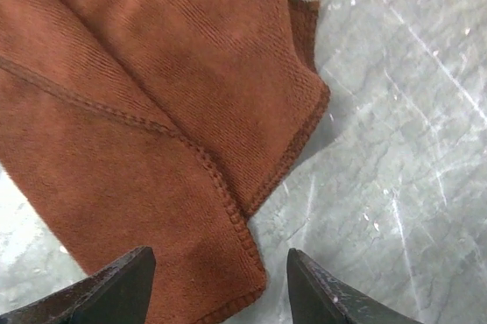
Do you know how far the fingertips are from the brown towel located at (x=146, y=102)? -> approximately 8.2 centimeters
